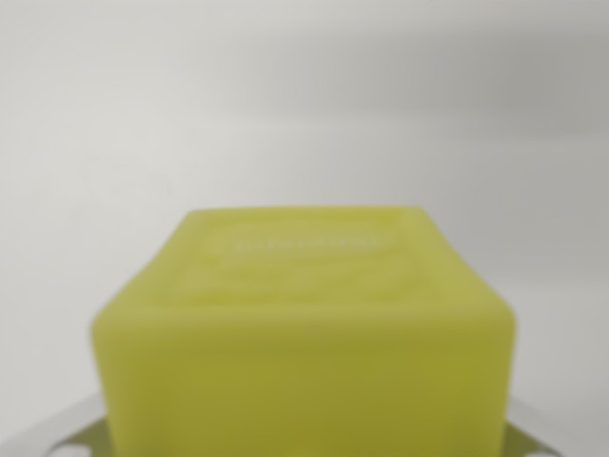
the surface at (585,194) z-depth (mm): 364
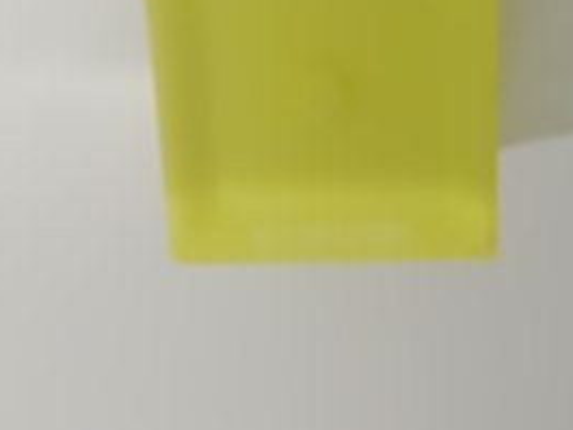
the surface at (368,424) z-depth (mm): 250
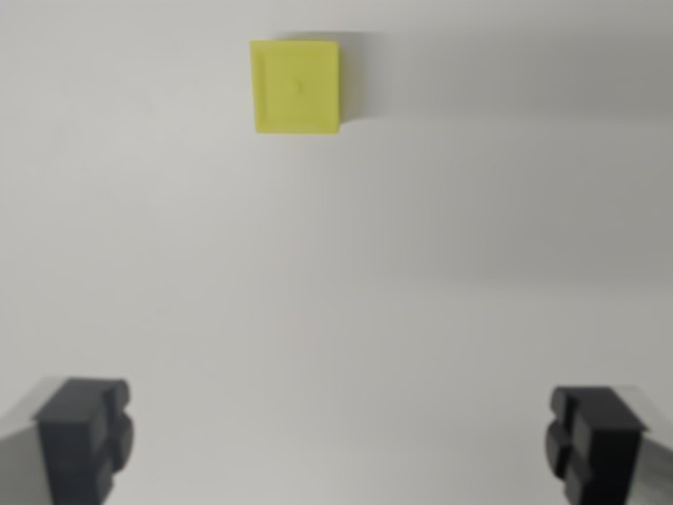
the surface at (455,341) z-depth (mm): 449
